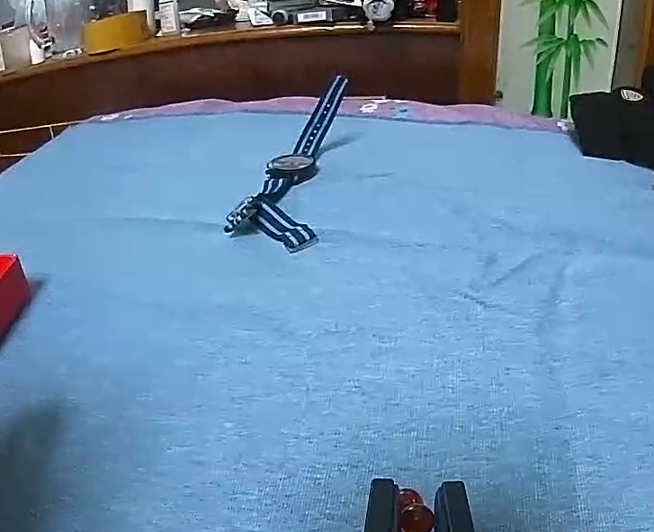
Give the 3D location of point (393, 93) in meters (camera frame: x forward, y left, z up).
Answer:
(0.772, -0.089, 0.252)

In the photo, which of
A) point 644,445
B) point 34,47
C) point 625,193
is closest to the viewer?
point 644,445

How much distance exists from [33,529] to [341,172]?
359mm

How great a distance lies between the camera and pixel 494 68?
0.736 meters

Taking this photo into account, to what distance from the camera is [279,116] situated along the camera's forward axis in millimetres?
611

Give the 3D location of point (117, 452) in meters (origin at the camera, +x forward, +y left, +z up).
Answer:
(0.220, 0.094, -0.077)

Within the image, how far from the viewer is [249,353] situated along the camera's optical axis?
0.270 metres

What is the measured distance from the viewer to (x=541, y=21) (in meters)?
0.793

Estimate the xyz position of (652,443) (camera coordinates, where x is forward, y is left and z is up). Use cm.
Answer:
(19.8, -13.9, -7.3)

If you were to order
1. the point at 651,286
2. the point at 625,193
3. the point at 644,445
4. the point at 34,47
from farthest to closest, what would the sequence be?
1. the point at 34,47
2. the point at 625,193
3. the point at 651,286
4. the point at 644,445

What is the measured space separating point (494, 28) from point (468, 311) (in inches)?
22.48

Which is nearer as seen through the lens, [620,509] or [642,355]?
[620,509]

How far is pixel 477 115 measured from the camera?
1.939 ft

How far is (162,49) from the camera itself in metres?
0.786

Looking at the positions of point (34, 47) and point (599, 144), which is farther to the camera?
point (34, 47)

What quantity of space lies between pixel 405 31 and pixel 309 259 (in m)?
0.510

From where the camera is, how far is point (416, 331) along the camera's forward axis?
0.277 meters

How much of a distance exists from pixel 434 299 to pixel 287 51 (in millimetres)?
579

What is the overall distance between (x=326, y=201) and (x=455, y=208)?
96mm

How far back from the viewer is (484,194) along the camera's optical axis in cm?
41.5

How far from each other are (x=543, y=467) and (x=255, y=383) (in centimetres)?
13.4

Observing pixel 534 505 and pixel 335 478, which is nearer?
pixel 534 505

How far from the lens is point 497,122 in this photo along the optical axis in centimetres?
57.1
